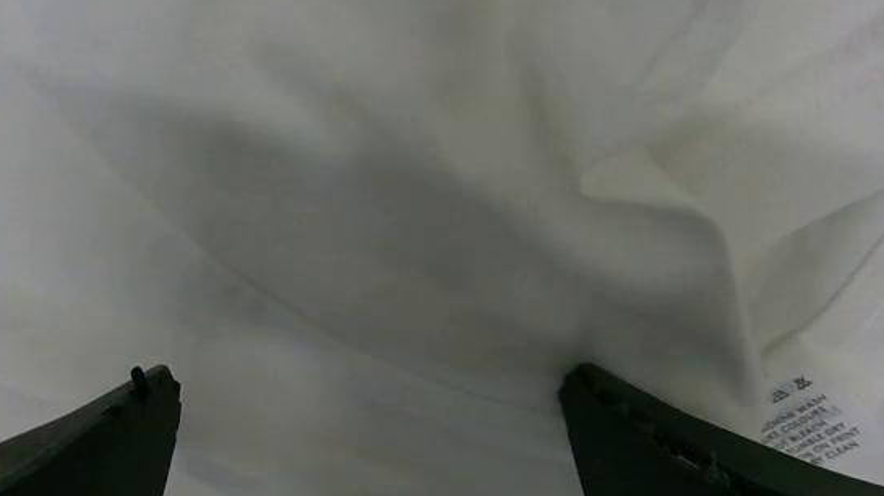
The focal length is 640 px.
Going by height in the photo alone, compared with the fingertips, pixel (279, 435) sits lower.
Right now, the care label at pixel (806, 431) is 10 centimeters from the gripper tips.
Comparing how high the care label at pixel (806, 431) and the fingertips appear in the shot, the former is lower.
